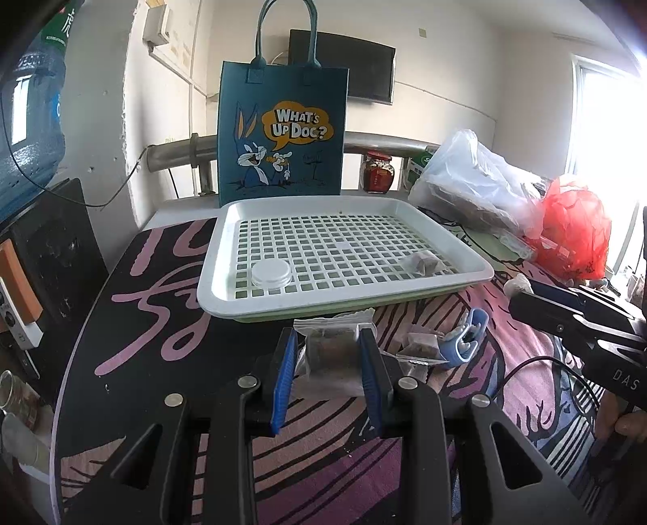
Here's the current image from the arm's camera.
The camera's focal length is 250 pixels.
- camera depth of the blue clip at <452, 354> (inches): 6.5
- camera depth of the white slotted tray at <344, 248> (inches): 12.1
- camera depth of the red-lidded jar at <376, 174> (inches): 22.2
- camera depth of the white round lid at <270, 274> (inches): 9.1
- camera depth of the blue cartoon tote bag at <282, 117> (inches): 16.2
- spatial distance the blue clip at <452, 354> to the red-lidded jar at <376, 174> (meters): 0.499
